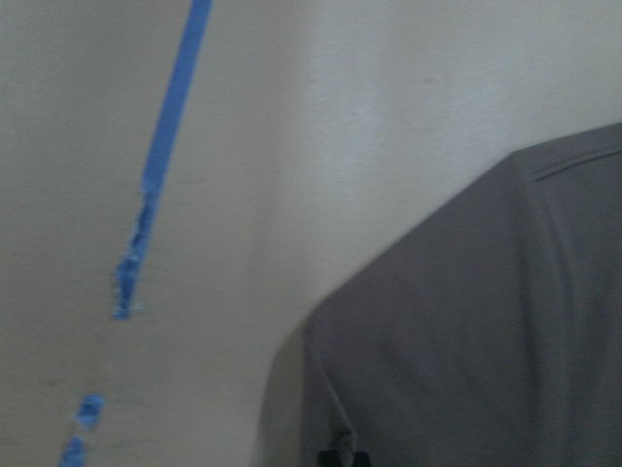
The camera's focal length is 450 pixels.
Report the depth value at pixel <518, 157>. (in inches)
9.2 inches
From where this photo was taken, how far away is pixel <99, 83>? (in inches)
8.3 inches
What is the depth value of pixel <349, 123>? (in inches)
8.8 inches
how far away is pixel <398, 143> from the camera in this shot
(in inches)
8.8 inches
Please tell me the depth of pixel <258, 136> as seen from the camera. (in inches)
8.5 inches
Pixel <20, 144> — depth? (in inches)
7.8 inches
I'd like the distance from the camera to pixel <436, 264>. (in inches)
8.4 inches
